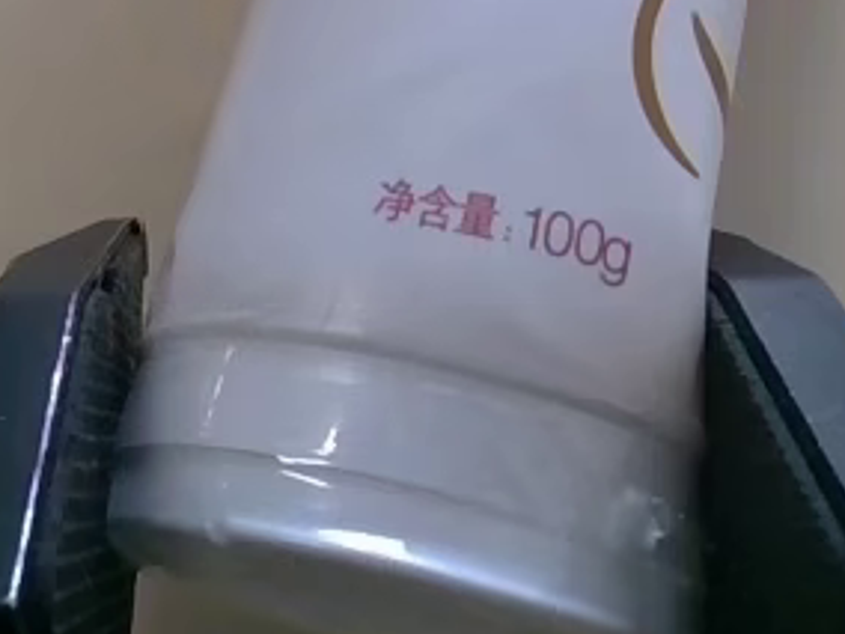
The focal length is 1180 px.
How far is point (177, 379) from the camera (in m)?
0.078
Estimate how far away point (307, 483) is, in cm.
6.9
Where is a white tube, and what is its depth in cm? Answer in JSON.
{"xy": [412, 424], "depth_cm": 7.0}
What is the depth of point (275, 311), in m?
0.077
